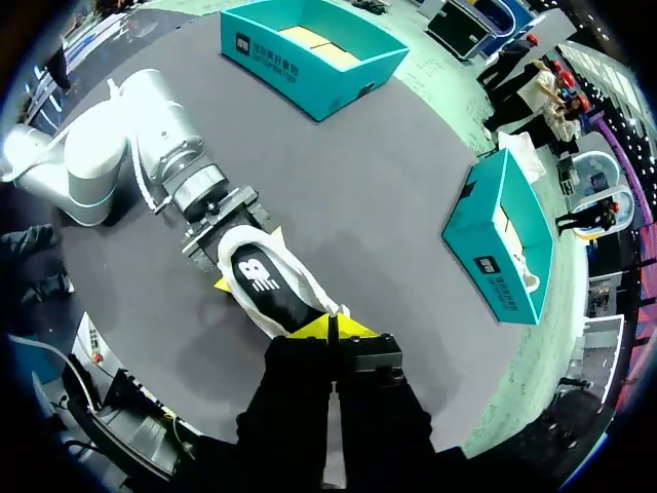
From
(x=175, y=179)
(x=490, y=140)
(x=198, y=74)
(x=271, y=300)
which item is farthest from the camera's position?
(x=490, y=140)

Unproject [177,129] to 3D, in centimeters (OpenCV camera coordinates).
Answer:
(-19.8, -13.5, 19.8)

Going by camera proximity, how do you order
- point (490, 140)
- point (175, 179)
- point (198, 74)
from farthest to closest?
point (490, 140)
point (198, 74)
point (175, 179)

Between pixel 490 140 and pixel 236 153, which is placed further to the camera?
pixel 490 140

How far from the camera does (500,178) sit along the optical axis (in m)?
0.358

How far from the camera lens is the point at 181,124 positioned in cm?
20.4

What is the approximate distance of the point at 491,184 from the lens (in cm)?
38.0

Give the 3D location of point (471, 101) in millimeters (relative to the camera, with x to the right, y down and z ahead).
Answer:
(1919, -1877, 2131)

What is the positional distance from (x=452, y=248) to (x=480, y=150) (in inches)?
86.60

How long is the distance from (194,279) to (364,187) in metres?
0.337

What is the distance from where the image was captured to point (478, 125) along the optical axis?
200.2 cm

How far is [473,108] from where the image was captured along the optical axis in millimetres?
2088

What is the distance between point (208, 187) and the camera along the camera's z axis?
0.191 m

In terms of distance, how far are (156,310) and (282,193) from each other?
0.293m

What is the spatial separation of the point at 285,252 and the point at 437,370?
0.422 meters

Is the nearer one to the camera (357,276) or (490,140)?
(357,276)

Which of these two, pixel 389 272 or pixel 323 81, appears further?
pixel 389 272

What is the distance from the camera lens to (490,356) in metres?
0.440

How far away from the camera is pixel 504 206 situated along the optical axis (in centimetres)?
53.0

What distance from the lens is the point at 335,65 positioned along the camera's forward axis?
264 millimetres

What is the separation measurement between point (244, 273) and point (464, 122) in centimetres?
262.9

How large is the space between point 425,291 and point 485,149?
2.429 meters

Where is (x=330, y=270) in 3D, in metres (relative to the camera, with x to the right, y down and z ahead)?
(-0.005, 0.055, 0.350)
